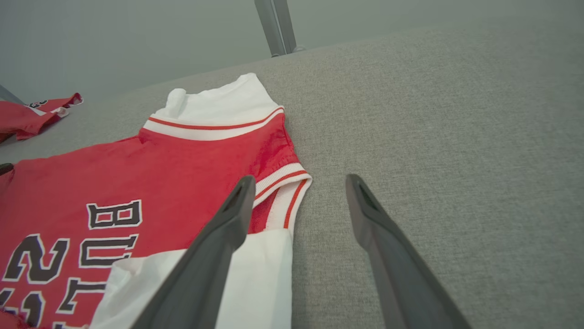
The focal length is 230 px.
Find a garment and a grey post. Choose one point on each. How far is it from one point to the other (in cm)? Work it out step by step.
Garment: at (182, 160), depth ≈ 21.2 cm
Grey post: at (276, 24), depth ≈ 56.4 cm
Offset across the image ≈ 35.4 cm
Depth offset = 56.4 − 21.2 = 35.2 cm
Distance = √(offset across the image² + depth offset²) = √(35.4² + 35.2²) = 49.9 cm
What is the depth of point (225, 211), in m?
0.084
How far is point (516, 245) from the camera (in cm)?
12.6
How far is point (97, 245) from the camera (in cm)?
18.5
